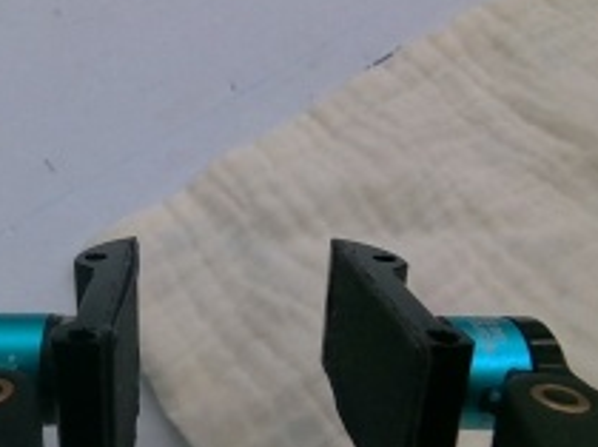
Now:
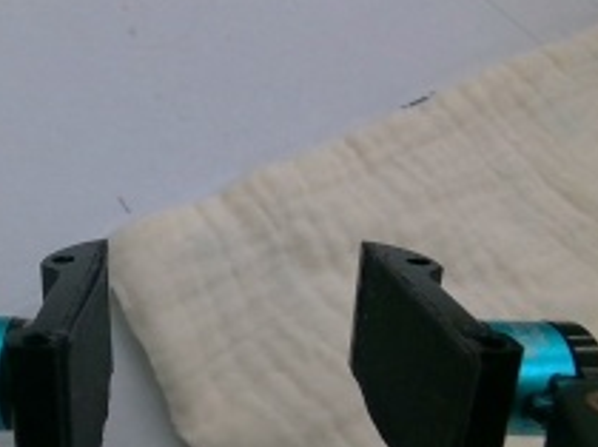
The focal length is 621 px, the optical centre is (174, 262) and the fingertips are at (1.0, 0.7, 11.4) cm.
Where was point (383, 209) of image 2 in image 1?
[347, 168]
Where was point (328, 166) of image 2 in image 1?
[291, 140]
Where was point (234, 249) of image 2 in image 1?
[204, 238]
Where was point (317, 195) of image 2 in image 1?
[280, 168]
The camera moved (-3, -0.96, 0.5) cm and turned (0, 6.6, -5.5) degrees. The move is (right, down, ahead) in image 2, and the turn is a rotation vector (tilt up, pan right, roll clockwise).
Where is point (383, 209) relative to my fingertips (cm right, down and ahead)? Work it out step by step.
In image 1: (347, 168)
Lens distortion: small
With the camera's turn undone = (347, 168) rotated by (0, -6.6, 5.5) degrees = (280, 184)
Disparity in x = 280 - 383 = -103 px
Pixels from centre = 280 - 174 = 106 px
Depth = (focal length · move right - pixels from centre · move ahead) / disparity = (621 · (-3) - 106 · 0.5) / (-103) = (-1863 - 53) / (-103) = -1916 / (-103) = 18.6 cm
Right of the camera = (x - centre x) · depth / focal length = (383 - 174) · 18.6 / 621 = 6.3 cm
Down from the camera = (y - centre y) · depth / focal length = (209 - 262) · 18.6 / 621 = -1.6 cm
From the fingertips = (right, down, depth) - fingertips = (6.3, -1.6, 18.6) - (1.0, 0.7, 11.4) = (5.3, -2.3, 7.2) cm
If I closed now, would that point be between the fingertips? no
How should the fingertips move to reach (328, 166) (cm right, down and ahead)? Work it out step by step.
In image 1: (291, 140)
Lens distortion: small
With the camera's turn undone = (291, 140) rotated by (0, -6.6, 5.5) degrees = (229, 150)
Disparity in x = 229 - 328 = -99 px
Pixels from centre = 229 - 174 = 55 px
Depth = (focal length · move right - pixels from centre · move ahead) / disparity = (621 · (-3) - 55 · 0.5) / (-99) = (-1863 - 27.5) / (-99) = -1890.5 / (-99) = 19.1 cm
Right of the camera = (x - centre x) · depth / focal length = (328 - 174) · 19.1 / 621 = 4.7 cm
Down from the camera = (y - centre y) · depth / focal length = (166 - 262) · 19.1 / 621 = -3.0 cm
From the fingertips = (right, down, depth) - fingertips = (4.7, -3.0, 19.1) - (1.0, 0.7, 11.4) = (3.7, -3.7, 7.7) cm
If I closed now, would that point be between the fingertips? no
